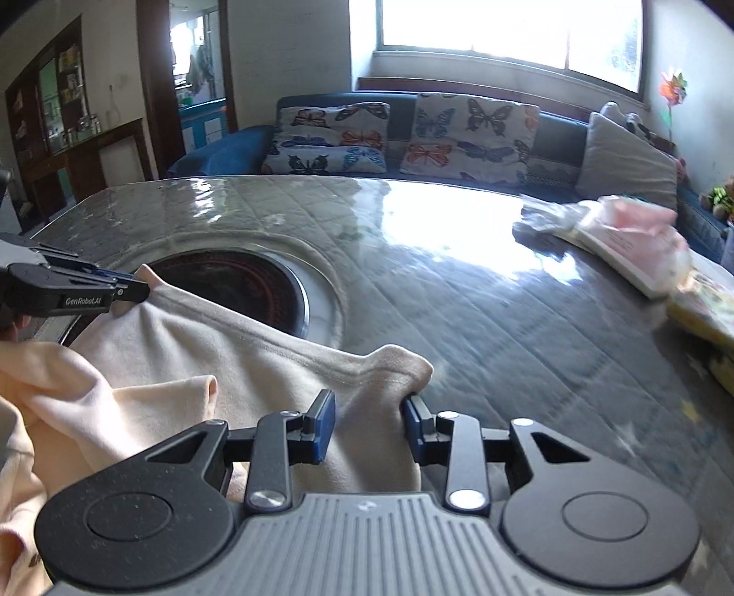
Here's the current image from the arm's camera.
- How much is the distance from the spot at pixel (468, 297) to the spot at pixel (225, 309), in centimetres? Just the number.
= 17.1
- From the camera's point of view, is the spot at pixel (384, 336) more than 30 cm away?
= no
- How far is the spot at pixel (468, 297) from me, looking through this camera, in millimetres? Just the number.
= 246
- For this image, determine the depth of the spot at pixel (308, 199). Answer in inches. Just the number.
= 15.7
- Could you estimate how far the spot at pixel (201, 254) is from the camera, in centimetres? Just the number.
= 31.0
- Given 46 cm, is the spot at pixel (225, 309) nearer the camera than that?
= yes
